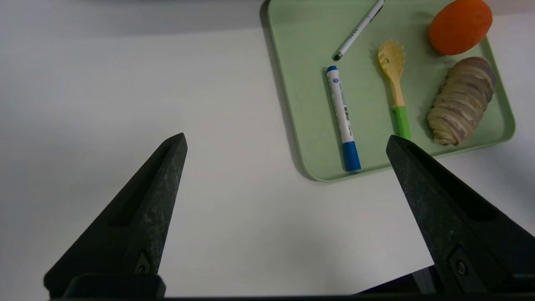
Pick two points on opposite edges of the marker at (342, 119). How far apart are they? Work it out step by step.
Actual size ≈ 14.3 cm
Endpoints: (330, 66), (354, 170)
Size in pixels = sqrt((354 - 330)^2 + (170 - 66)^2) = 107 px
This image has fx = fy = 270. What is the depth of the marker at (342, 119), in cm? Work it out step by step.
Distance = focal length * actual size / size in pixels = 270 * 14.3 / 107 = 36.1 cm
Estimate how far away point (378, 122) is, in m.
0.38
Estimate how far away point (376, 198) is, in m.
0.36
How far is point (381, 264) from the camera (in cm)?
34.7
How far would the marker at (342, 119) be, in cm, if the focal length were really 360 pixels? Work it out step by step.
Distance = focal length * actual size / size in pixels = 360 * 14.3 / 107 = 48.1 cm
